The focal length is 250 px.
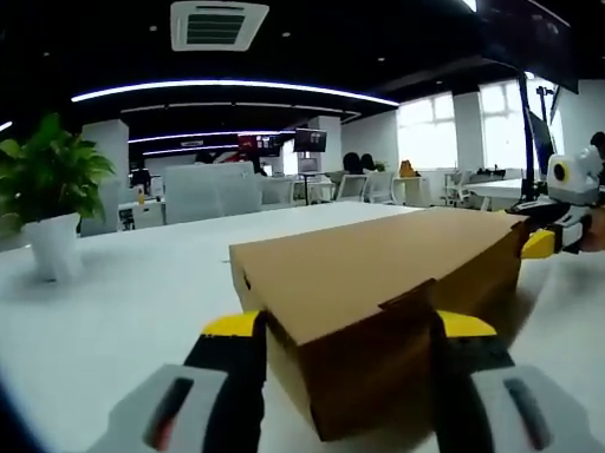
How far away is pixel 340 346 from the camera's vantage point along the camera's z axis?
95 mm

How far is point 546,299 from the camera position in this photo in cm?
17.7

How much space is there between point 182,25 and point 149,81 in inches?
63.26

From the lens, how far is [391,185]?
3.600 meters

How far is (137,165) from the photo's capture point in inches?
194.98

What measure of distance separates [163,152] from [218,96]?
2152mm

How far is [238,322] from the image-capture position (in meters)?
0.106

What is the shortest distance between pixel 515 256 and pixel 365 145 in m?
6.090

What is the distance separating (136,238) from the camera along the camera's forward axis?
27.88 inches

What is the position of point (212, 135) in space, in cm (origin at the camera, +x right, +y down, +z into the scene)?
(-229.5, -216.9, 556.0)

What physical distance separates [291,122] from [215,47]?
12.067 feet

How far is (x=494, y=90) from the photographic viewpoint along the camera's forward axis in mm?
3115

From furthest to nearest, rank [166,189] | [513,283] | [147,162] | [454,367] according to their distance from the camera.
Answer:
[147,162], [166,189], [513,283], [454,367]

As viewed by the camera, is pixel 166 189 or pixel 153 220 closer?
pixel 166 189

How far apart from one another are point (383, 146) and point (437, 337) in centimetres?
603.9

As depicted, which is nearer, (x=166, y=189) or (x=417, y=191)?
(x=166, y=189)

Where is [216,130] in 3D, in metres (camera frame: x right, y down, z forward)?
(-2.188, -2.293, 5.573)

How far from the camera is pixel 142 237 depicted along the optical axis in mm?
731

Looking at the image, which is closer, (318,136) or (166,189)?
(166,189)

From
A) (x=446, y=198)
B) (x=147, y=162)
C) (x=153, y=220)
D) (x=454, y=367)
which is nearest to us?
(x=454, y=367)

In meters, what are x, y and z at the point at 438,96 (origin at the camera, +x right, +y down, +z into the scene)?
(2.881, -2.838, 4.264)

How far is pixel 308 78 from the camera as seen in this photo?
3.927 m

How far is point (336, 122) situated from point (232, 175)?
5.152 metres
